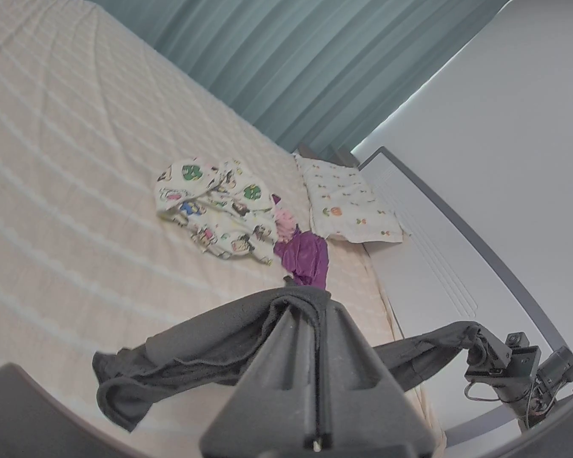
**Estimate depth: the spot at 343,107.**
approximately 143.5 centimeters

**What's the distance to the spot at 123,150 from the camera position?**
approximately 42.5 centimeters

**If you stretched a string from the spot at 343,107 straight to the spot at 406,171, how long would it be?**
approximately 74.8 centimeters

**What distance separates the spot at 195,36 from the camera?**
approximately 105.6 centimeters

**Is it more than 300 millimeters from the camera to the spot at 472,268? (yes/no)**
yes

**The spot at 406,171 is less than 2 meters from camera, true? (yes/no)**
yes

